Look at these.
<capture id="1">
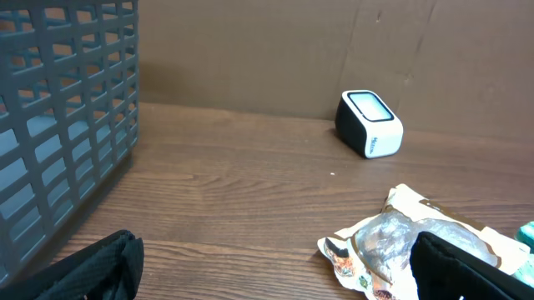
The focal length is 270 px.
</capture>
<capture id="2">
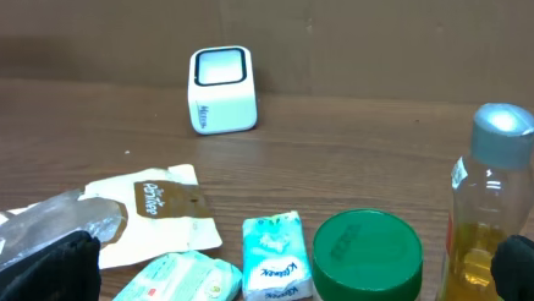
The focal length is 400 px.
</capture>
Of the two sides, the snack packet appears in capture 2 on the left.
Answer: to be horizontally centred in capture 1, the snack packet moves left.
